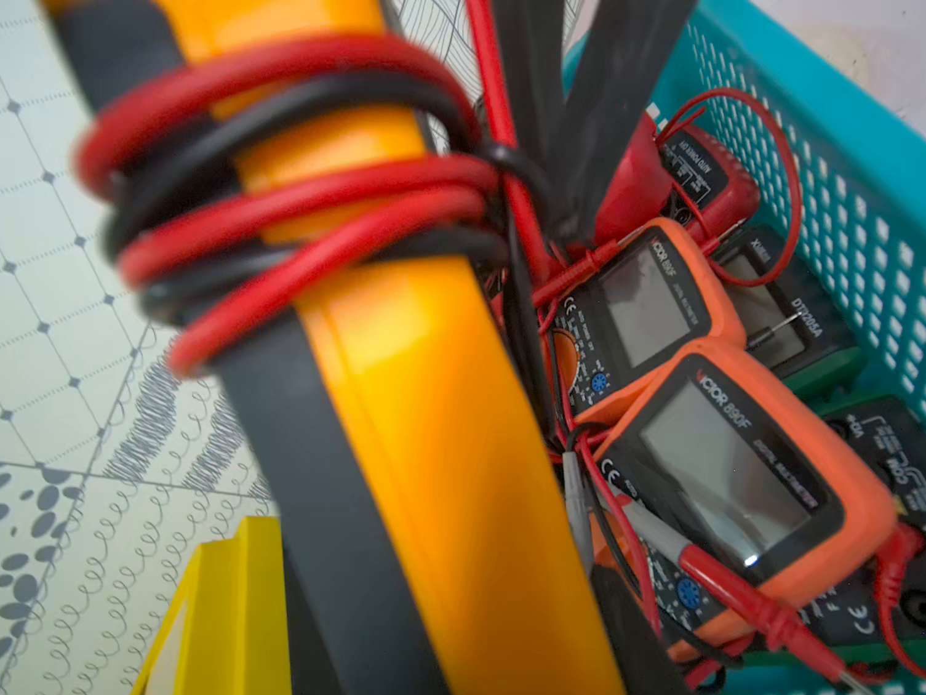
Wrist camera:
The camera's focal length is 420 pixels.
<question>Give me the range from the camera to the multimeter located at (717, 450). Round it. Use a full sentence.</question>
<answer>Relative to the camera, the multimeter located at (717, 450) sits at a depth of 14 centimeters.</answer>
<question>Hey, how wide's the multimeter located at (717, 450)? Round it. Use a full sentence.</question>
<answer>A grasp on the multimeter located at (717, 450) requires a jaw opening of about 6 centimeters.</answer>
